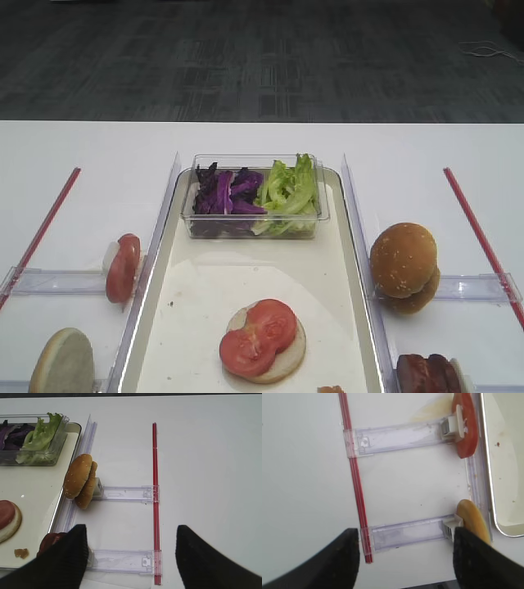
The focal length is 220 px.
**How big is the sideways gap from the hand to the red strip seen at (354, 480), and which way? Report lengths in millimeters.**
72 mm to the left

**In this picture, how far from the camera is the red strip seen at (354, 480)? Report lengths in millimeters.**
319 mm

